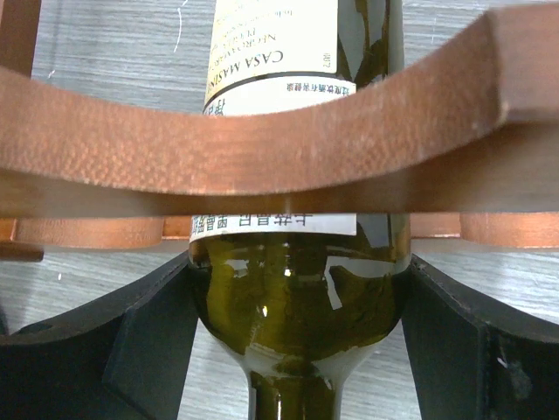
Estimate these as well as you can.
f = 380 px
How far is the bottle seen at (301, 297) from me, looking through this camera?
Options: 96 mm | 183 mm | 351 mm | 673 mm
=> 96 mm
